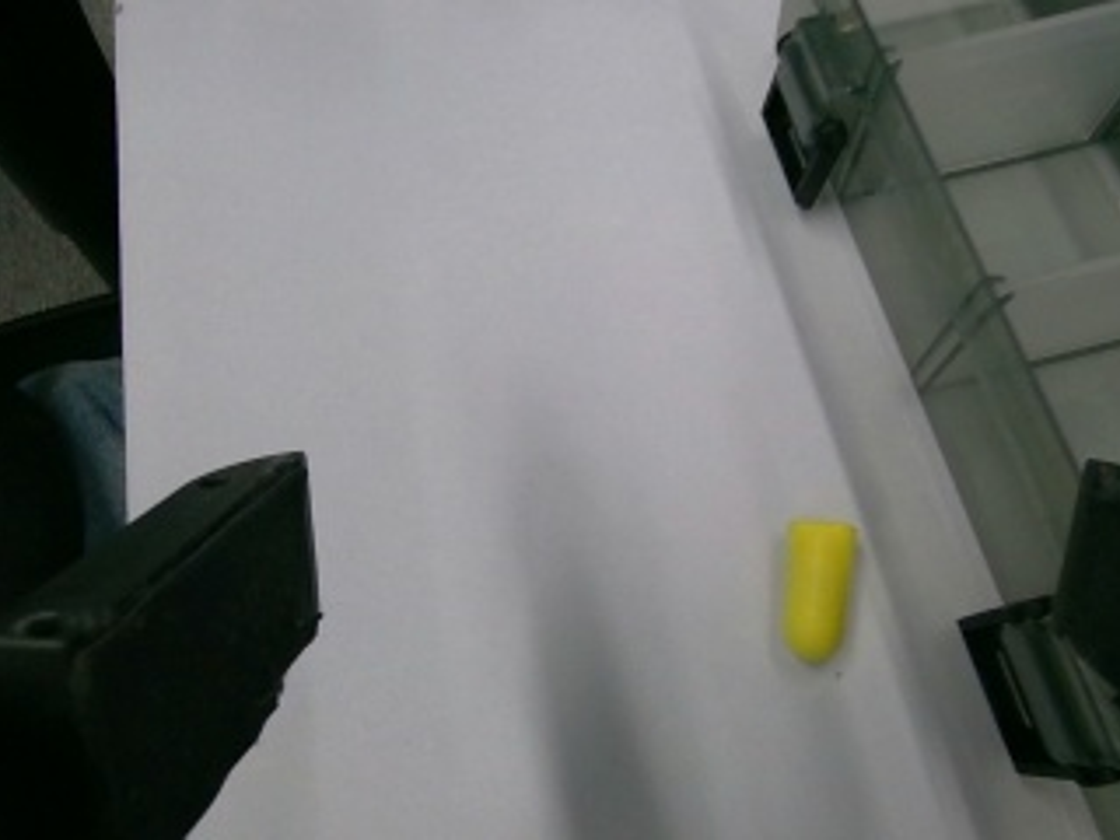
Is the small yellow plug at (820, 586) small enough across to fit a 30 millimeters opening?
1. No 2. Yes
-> 2
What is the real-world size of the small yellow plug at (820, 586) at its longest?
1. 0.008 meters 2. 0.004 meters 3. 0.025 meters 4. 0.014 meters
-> 3
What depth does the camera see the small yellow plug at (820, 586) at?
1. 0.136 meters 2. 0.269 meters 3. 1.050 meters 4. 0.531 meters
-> 1
